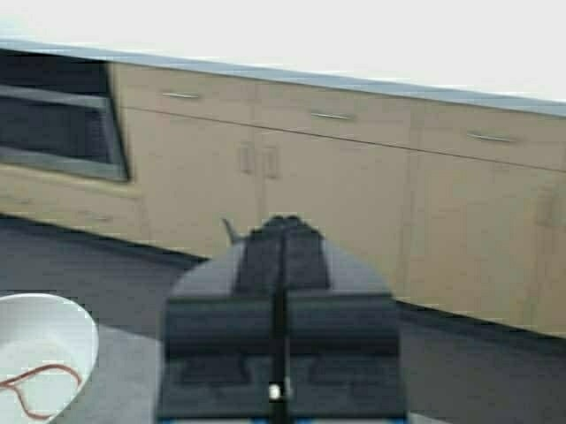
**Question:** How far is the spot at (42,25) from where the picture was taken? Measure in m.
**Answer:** 1.55 meters

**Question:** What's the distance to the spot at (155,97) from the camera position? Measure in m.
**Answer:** 1.50 meters

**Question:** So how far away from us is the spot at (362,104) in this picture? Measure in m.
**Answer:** 1.34 meters

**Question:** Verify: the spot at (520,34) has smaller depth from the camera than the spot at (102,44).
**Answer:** yes

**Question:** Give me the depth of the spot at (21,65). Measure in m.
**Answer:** 1.57 meters

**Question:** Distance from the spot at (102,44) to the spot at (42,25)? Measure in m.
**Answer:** 0.21 meters

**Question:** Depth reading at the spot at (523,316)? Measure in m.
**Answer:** 1.53 meters

